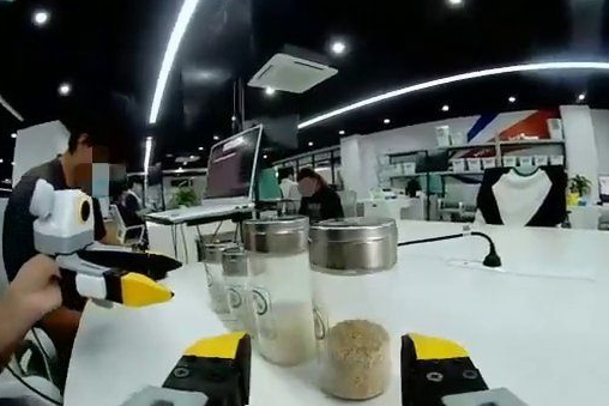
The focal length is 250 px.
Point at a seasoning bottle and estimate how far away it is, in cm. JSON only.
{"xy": [354, 250], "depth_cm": 12.9}
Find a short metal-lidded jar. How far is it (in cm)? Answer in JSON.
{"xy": [217, 292], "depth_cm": 28.6}
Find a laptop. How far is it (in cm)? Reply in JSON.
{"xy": [234, 157], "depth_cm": 78.4}
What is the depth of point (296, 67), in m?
2.727
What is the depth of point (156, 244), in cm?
169.7
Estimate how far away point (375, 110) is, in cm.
530.0
